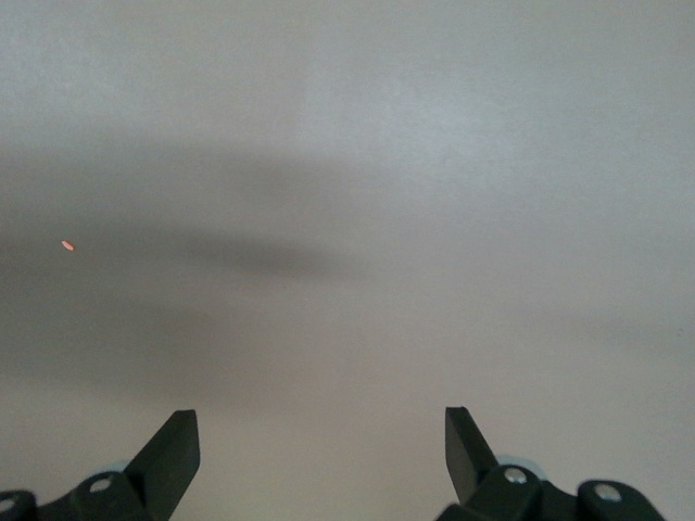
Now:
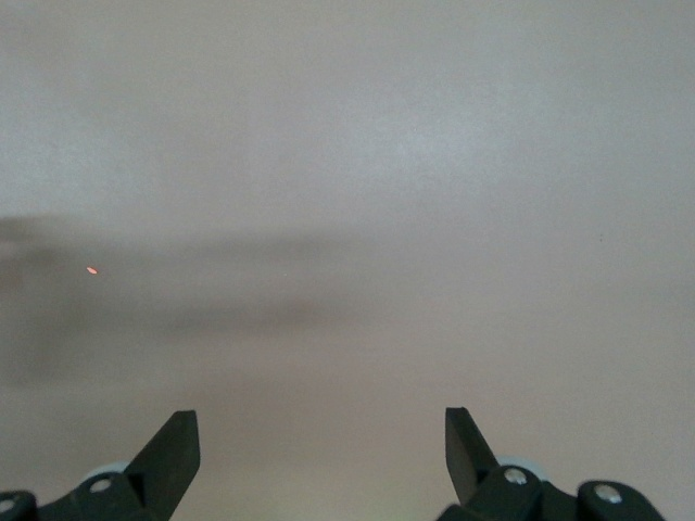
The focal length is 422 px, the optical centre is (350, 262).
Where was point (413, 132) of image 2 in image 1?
[502, 167]
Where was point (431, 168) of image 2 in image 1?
[512, 215]
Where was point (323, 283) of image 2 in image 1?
[348, 319]
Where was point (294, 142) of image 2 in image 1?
[355, 145]
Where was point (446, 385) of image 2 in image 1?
hidden
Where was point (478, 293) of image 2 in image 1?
[524, 366]
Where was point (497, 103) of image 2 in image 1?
[613, 155]
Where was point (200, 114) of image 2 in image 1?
[242, 81]
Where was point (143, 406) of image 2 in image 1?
[104, 412]
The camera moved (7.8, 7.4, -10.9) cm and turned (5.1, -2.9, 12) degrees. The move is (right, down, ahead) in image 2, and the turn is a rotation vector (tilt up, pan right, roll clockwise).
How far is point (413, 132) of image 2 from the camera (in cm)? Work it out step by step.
Same point in image 1: (502, 167)
Lens distortion: small
Corrected for the turn = (502, 167) rotated by (-5.1, 2.9, -12) degrees = (504, 173)
Parallax in x = 504 - 413 = 91 px
Pixels from centre = 504 - 350 = 154 px
Depth = (focal length * move right - pixels from centre * move ahead) / parallax = (422 * 7.8 - 154 * (-10.9)) / 91 = (3291.6 - (-1678.6)) / 91 = 4970.2 / 91 = 54.6 cm
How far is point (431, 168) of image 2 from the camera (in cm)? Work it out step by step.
Same point in image 1: (512, 215)
Lens distortion: small
Corrected for the turn = (512, 215) rotated by (-5.1, 2.9, -12) degrees = (526, 217)
Parallax in x = 526 - 431 = 95 px
Pixels from centre = 526 - 350 = 176 px
Depth = (focal length * move right - pixels from centre * move ahead) / parallax = (422 * 7.8 - 176 * (-10.9)) / 95 = (3291.6 - (-1918.4)) / 95 = 5210 / 95 = 54.8 cm
